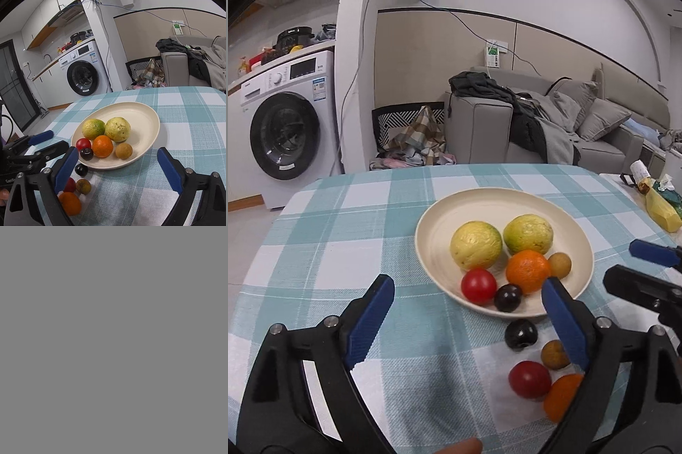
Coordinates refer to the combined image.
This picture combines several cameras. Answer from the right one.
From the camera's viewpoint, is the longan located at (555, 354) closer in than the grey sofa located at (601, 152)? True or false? True
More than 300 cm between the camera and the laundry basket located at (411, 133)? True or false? False
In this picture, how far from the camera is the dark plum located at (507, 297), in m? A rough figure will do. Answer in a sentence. Seen from the camera, the dark plum located at (507, 297) lies at a depth of 0.16 m.
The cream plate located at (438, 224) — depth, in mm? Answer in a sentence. The cream plate located at (438, 224) appears at a camera distance of 258 mm.
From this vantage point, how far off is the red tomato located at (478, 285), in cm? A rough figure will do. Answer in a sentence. The depth of the red tomato located at (478, 285) is 17 cm.
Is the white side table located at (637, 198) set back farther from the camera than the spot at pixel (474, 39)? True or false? False
